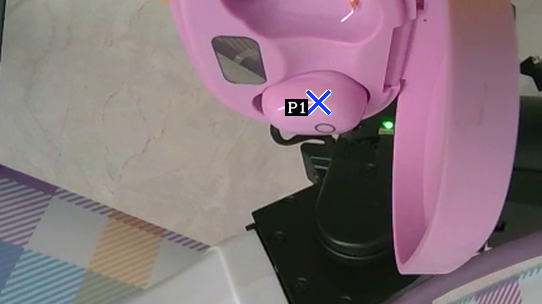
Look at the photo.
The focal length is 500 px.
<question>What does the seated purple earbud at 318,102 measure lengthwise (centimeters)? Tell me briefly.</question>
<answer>Around 2.1 cm long.</answer>
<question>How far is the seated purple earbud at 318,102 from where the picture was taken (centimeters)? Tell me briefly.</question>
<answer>I'd say 9.4 cm.</answer>
